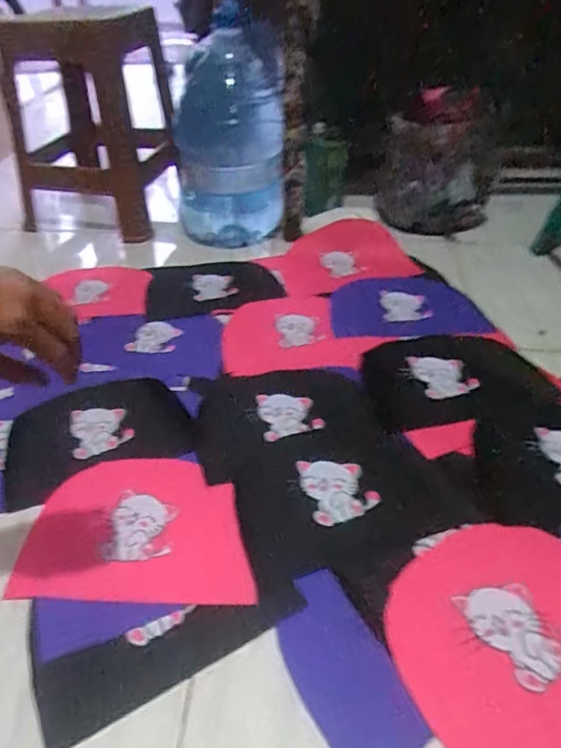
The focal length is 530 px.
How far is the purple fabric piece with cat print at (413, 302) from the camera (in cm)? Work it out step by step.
Opposite edges: (331, 328), (490, 322)
True size ≈ 30.5 cm
Size in the image = sqrt((490 - 331)^2 + (328 - 322)^2) = 159 px
Distance = focal length * true size / size in the image = 530 * 30.5 / 159 = 101.7 cm
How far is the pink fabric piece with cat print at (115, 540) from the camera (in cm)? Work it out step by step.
Opposite edges: (4, 589), (257, 589)
True size ≈ 32.1 cm
Size in the image = 257 - 4 = 253 px
Distance = focal length * true size / size in the image = 530 * 32.1 / 253 = 67.2 cm
